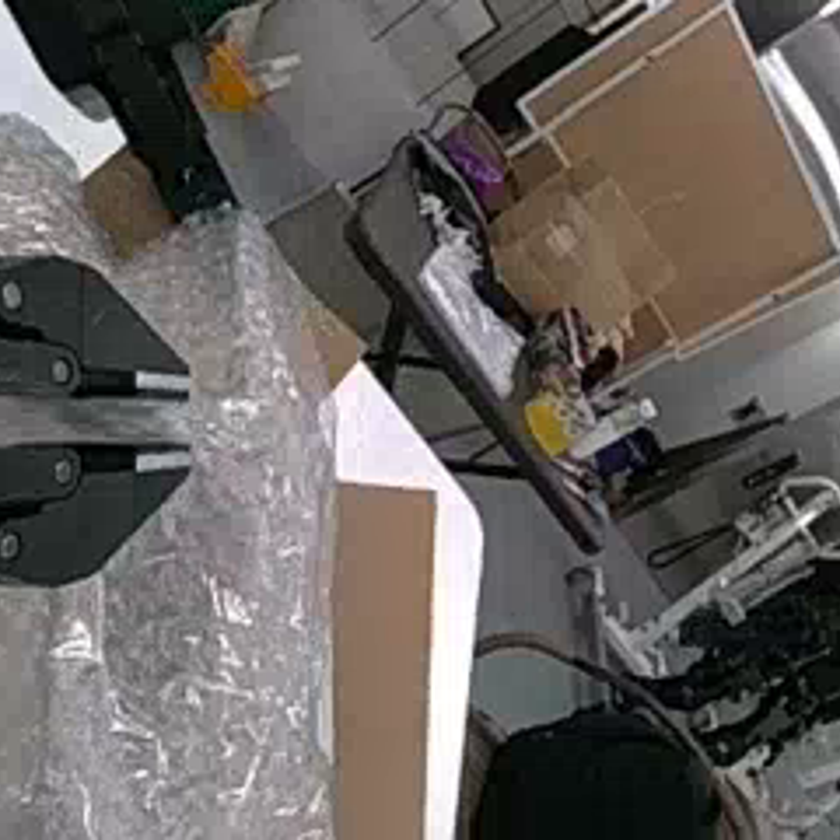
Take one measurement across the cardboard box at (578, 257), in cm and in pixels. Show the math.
Actual size ≈ 36.3 cm
Edges: (529, 194), (623, 315)
Size in the image = √((623 − 529)² + (315 − 194)²) = 153 px
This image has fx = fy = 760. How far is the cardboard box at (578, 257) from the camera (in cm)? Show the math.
Distance = focal length × actual size / size in the image = 760 × 36.3 / 153 = 180.3 cm
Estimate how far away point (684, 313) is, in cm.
378.0
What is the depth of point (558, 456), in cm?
145.5
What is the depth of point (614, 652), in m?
3.242
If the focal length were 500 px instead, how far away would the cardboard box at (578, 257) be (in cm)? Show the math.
Distance = focal length × actual size / size in the image = 500 × 36.3 / 153 = 118.6 cm
